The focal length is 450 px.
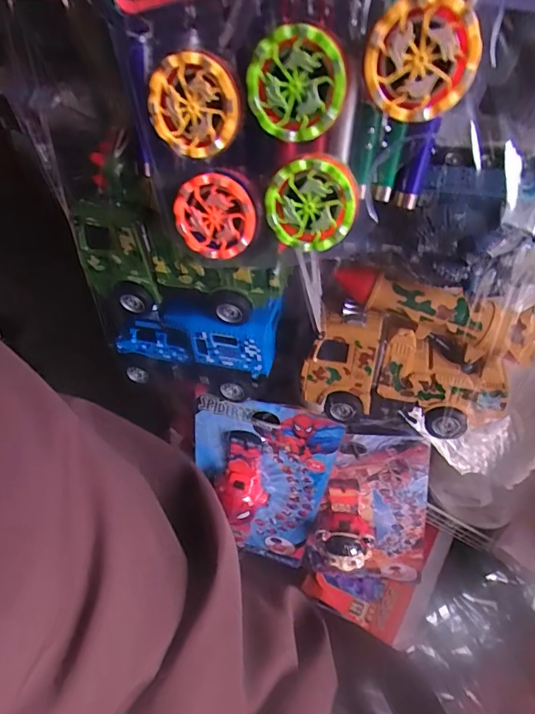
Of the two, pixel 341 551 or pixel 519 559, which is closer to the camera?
pixel 341 551

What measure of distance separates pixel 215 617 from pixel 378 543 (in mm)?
400

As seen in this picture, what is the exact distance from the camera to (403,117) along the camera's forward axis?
0.612 ft

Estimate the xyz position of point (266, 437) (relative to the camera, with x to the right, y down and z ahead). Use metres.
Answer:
(-0.001, 0.075, 0.424)

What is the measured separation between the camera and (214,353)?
1.167 feet

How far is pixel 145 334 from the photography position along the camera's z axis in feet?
1.23

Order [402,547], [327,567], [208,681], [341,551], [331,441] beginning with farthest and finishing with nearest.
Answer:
[327,567]
[402,547]
[341,551]
[331,441]
[208,681]

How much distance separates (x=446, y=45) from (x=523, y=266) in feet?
0.40

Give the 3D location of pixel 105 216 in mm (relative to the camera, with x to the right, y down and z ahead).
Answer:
(-106, -91, 293)

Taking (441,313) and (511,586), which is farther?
(511,586)

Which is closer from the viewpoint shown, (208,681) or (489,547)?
(208,681)

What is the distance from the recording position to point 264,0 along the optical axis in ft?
0.62

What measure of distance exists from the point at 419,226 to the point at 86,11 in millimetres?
195

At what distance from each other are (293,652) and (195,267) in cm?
22.7

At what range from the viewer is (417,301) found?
0.31 meters

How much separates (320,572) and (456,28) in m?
0.61

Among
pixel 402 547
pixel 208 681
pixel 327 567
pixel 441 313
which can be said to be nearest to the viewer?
pixel 208 681

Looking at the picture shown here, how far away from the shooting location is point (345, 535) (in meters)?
0.48

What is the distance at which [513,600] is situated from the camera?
48.7 centimetres

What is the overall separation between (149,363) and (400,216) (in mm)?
243

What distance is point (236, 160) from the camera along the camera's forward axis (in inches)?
9.47

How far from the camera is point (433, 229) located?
240mm

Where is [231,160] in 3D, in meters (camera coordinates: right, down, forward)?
(-0.019, -0.105, 0.240)
